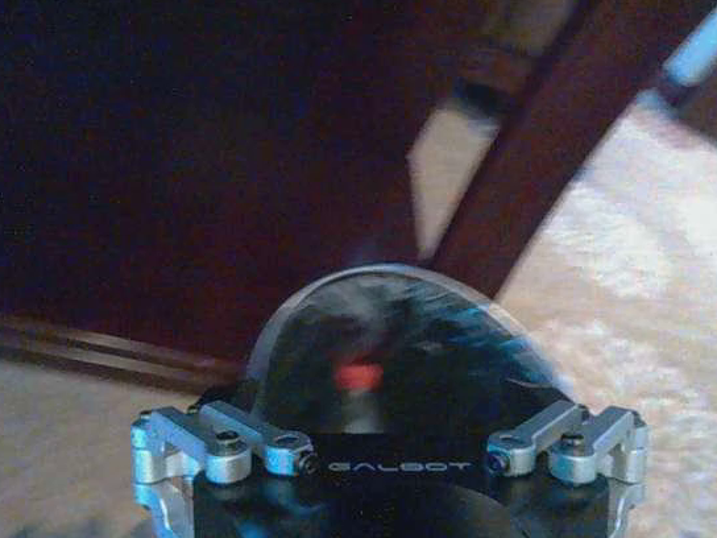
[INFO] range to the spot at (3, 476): 44 cm
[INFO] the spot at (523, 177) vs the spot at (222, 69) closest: the spot at (523, 177)
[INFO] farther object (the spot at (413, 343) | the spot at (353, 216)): the spot at (353, 216)
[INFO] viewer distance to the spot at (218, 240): 60 cm
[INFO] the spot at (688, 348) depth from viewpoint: 93 cm
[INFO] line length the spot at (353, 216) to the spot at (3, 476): 47 cm
